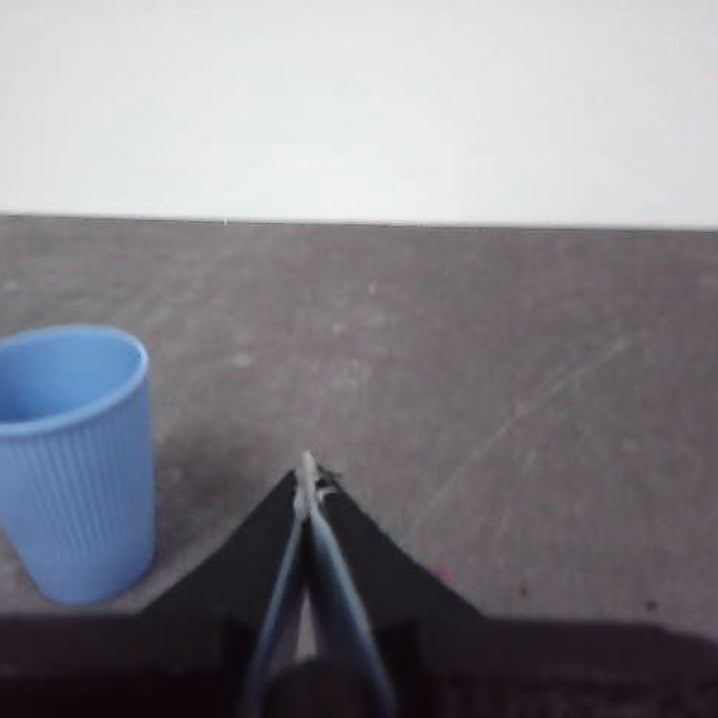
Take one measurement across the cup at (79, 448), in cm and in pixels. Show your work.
Physical size ≈ 12.2 cm
Edges: (17, 335), (145, 569)
Size in pixels = √((145 − 17)² + (569 − 335)²) = 267 px
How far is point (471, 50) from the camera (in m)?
0.645
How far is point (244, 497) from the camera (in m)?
0.364
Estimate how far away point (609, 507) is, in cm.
34.1
